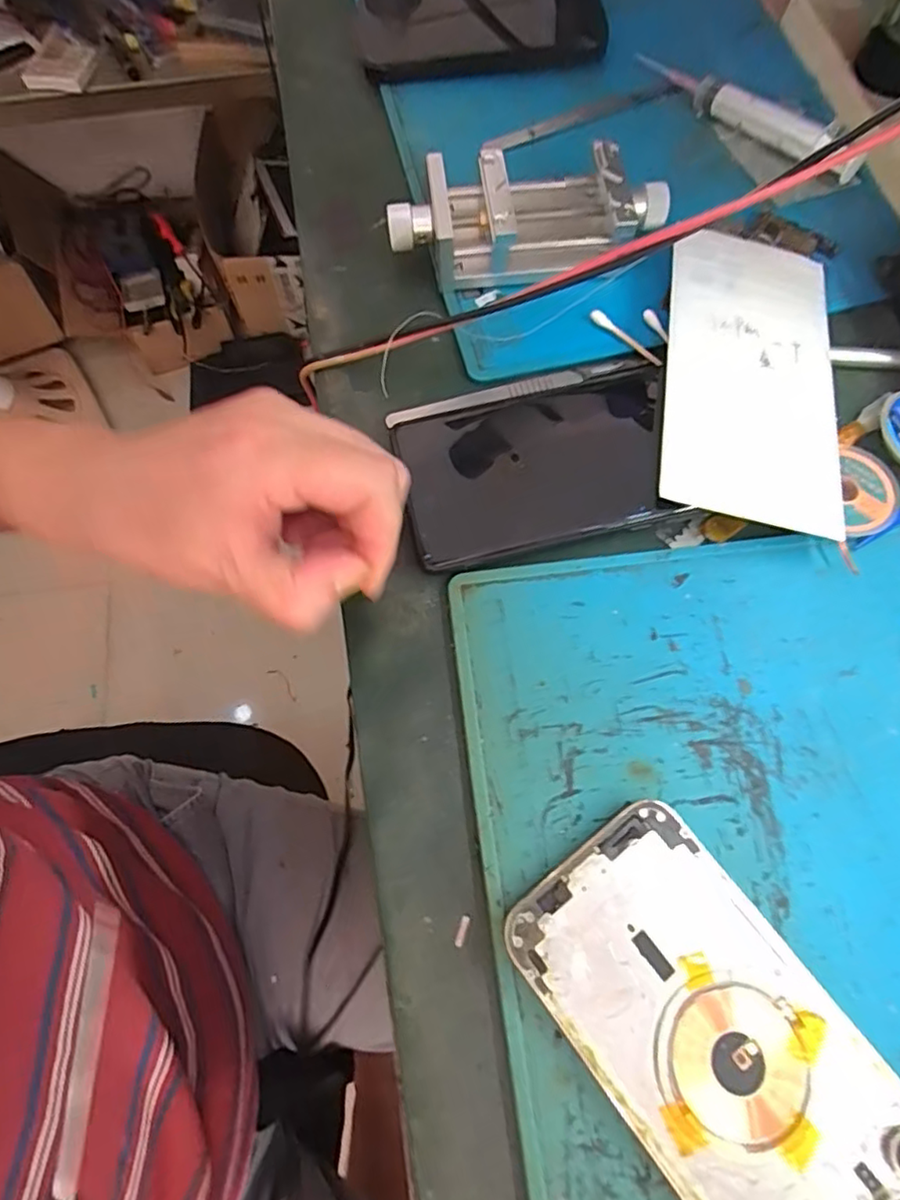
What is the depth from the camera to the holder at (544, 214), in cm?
31.4
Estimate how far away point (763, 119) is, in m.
0.333
